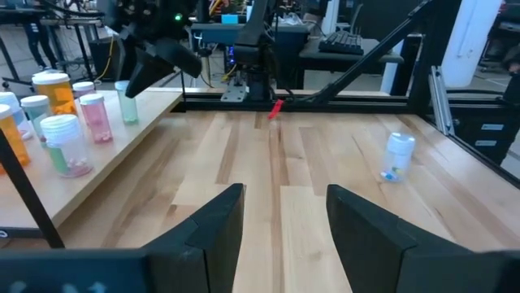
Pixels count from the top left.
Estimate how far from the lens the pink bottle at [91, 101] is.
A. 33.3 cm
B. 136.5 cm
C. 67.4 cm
A
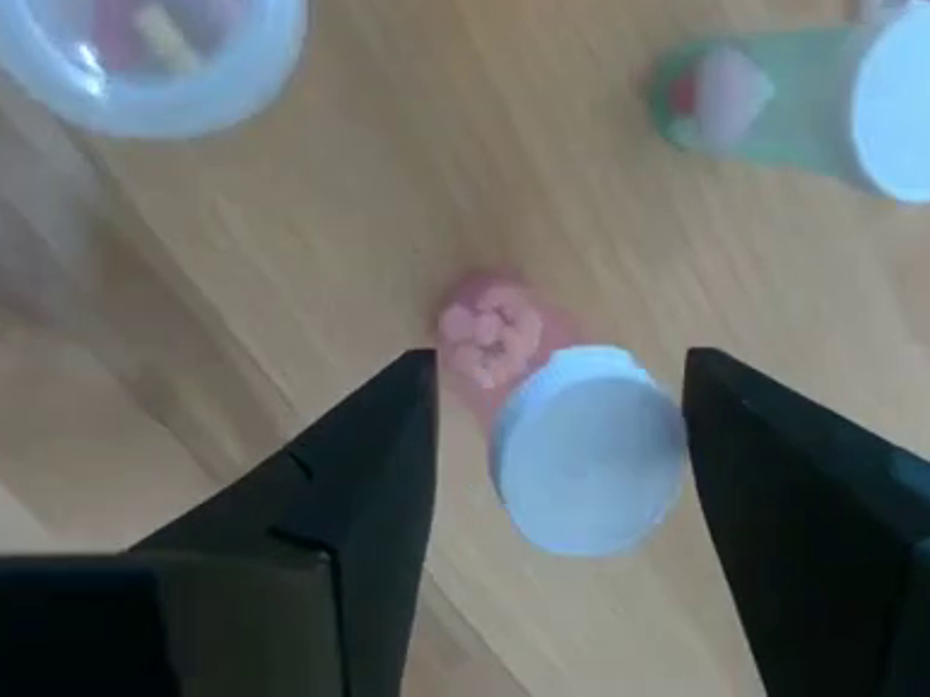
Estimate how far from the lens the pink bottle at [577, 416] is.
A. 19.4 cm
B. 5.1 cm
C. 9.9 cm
C
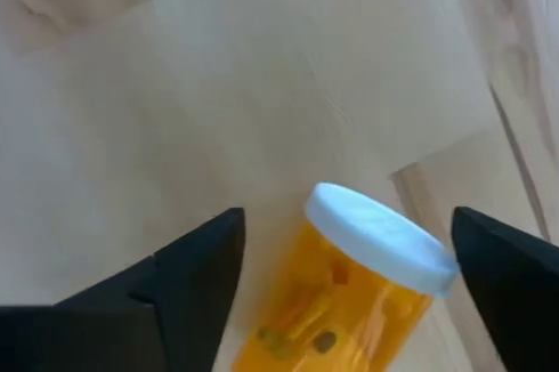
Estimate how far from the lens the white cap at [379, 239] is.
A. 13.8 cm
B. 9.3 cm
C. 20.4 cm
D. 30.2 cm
B
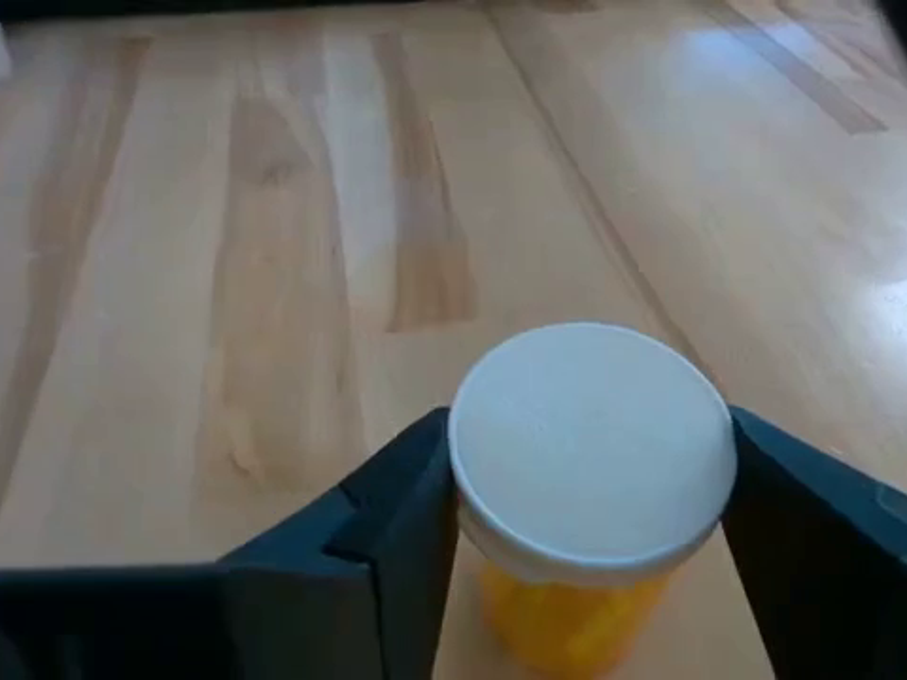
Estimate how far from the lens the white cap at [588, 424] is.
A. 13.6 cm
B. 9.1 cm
B
